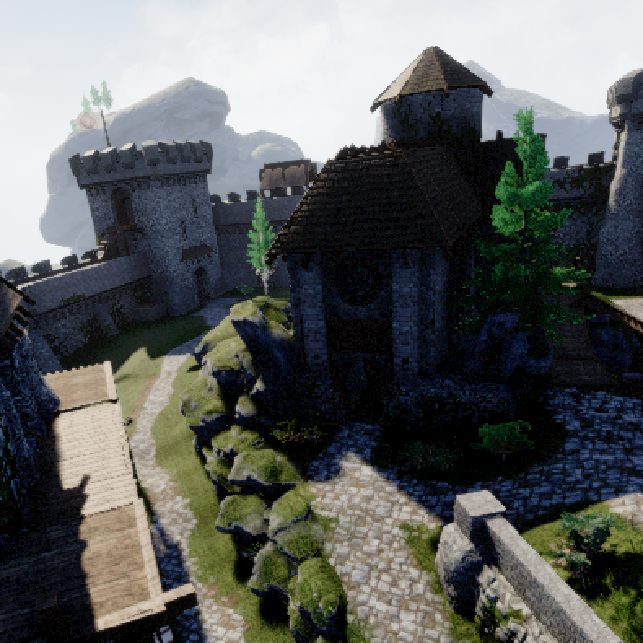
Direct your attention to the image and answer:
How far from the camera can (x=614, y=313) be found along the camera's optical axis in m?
33.6

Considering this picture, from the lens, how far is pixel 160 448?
27.0 meters

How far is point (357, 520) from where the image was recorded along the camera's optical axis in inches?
676

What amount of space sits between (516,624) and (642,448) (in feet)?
25.3

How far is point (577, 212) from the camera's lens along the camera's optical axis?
55262 millimetres

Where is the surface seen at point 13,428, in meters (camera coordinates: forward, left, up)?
(13.44, 8.61, -2.99)

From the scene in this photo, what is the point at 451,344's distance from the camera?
73.4 feet

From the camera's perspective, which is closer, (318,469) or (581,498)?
(581,498)

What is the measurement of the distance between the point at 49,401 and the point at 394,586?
547 inches

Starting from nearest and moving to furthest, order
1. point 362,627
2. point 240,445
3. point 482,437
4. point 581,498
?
point 362,627 → point 581,498 → point 482,437 → point 240,445

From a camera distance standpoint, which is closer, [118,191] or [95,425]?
[95,425]

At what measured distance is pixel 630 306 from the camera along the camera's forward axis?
44.5 m

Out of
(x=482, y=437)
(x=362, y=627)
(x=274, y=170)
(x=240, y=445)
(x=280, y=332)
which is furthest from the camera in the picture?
(x=274, y=170)

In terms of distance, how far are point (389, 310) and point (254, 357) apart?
6561 millimetres

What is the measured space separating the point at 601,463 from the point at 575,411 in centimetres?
318

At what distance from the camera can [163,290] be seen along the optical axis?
57303mm

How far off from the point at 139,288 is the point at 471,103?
38.8 m

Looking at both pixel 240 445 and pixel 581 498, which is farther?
pixel 240 445

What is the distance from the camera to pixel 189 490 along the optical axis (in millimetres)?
22167

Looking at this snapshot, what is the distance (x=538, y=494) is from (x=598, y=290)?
40.5 m

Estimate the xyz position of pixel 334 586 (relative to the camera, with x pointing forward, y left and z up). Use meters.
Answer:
(14.77, -0.38, -8.01)

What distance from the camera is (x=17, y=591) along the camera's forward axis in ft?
31.2

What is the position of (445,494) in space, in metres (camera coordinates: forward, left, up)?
(17.53, -4.14, -5.94)
